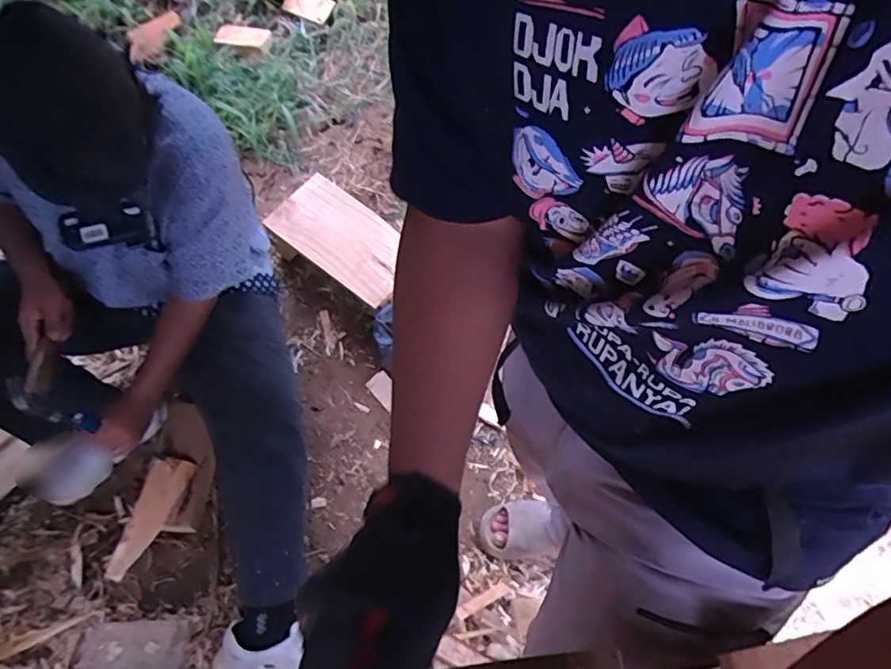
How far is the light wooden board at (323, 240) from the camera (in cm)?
131.4
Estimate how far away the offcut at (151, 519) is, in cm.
107.7
